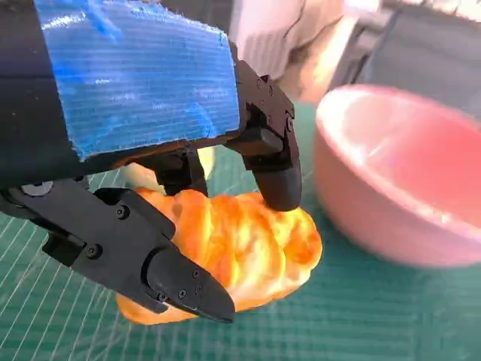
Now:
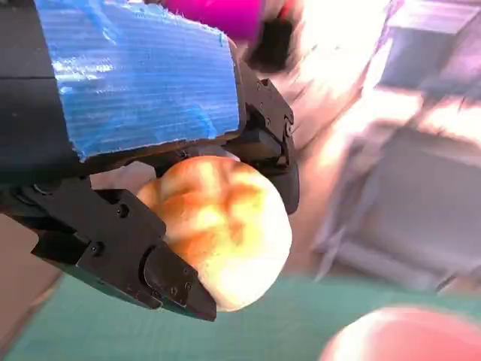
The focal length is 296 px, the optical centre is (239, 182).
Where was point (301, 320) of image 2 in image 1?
[311, 124]
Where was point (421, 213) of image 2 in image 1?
[425, 83]
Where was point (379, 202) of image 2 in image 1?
[387, 71]
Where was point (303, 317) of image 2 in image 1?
[312, 123]
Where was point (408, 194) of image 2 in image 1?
[417, 61]
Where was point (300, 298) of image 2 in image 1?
[310, 113]
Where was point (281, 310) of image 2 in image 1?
[294, 118]
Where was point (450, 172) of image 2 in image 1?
[464, 35]
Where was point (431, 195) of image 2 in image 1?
[440, 62]
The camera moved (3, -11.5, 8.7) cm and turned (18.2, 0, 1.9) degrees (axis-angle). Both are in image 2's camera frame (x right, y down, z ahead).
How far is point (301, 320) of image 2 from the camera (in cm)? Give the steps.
In image 1: (311, 124)
Lens distortion: small
With the camera's turn undone = (311, 124) rotated by (-18.2, 0, -1.9) degrees = (310, 217)
Shift in y = 217 - 320 = -103 px
Pixels from centre = 217 - 182 = 35 px
Depth = (focal length * move down - pixels from centre * move ahead) / shift = (296 * (-11.5) - 35 * 8.7) / (-103) = (-3404 - 304.5) / (-103) = -3708.5 / (-103) = 36.0 cm
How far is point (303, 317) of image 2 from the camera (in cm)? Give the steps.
In image 1: (312, 123)
Lens distortion: small
With the camera's turn undone = (312, 123) rotated by (-18.2, 0, -1.9) degrees = (311, 216)
Shift in y = 216 - 317 = -101 px
Pixels from centre = 216 - 182 = 34 px
Depth = (focal length * move down - pixels from centre * move ahead) / shift = (296 * (-11.5) - 34 * 8.7) / (-101) = (-3404 - 295.8) / (-101) = -3699.8 / (-101) = 36.6 cm
